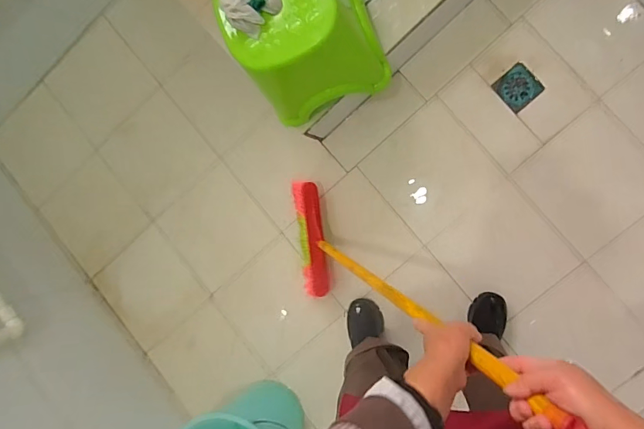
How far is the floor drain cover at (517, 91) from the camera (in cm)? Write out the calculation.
Opposite edges: (502, 101), (533, 73)
Real size ≈ 11.2 cm
Apparent size = √((533 − 502)² + (101 − 73)²) = 42 px
Focal length ≈ 410 px
Distance = focal length × real size / apparent size = 410 × 11.2 / 42 = 109.3 cm
